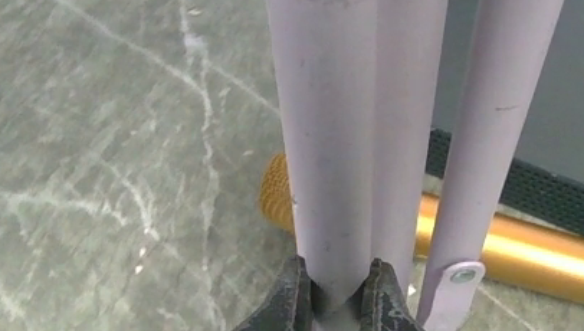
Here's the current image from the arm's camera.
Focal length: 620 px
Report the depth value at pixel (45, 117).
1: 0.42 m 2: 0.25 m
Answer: 1: 0.42 m
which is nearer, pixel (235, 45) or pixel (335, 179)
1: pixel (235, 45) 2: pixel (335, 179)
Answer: 2: pixel (335, 179)
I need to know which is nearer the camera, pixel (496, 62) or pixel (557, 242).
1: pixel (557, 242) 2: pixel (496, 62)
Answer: 2: pixel (496, 62)
